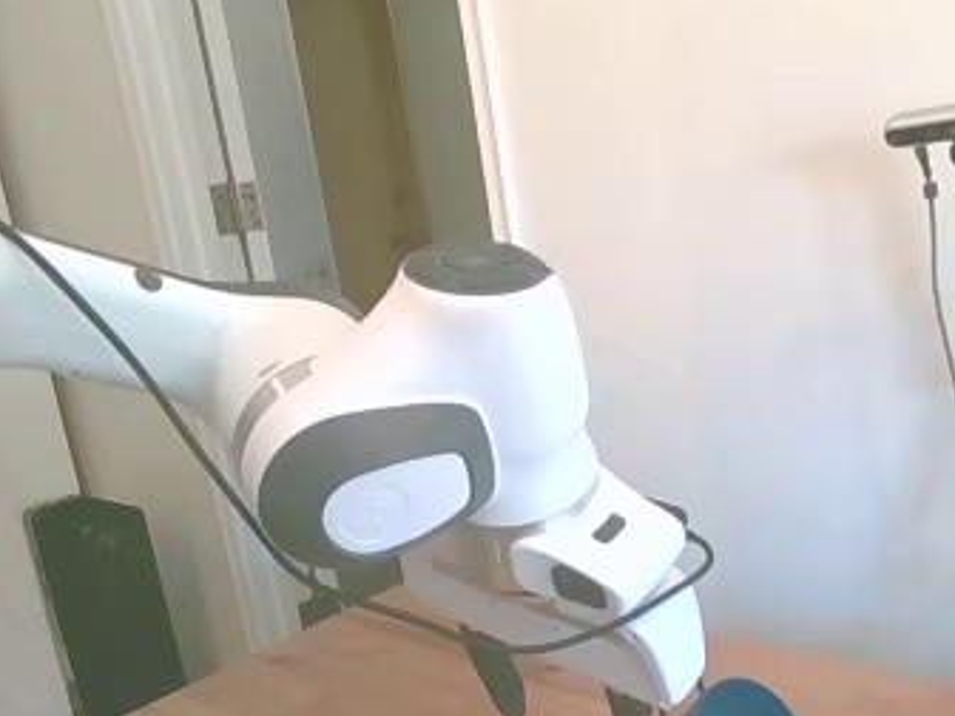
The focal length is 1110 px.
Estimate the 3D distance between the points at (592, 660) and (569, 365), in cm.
18.0
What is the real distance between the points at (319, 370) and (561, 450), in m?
0.125
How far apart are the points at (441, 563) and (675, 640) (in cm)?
15.8
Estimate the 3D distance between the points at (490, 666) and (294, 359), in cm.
26.6
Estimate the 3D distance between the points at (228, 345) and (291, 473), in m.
0.113
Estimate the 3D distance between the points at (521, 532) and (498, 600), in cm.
9.3
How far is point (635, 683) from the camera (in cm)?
61.6
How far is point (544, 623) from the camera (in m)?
0.636
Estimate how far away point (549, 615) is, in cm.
63.0
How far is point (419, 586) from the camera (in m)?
0.694
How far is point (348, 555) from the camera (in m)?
0.512
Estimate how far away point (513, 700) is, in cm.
73.5
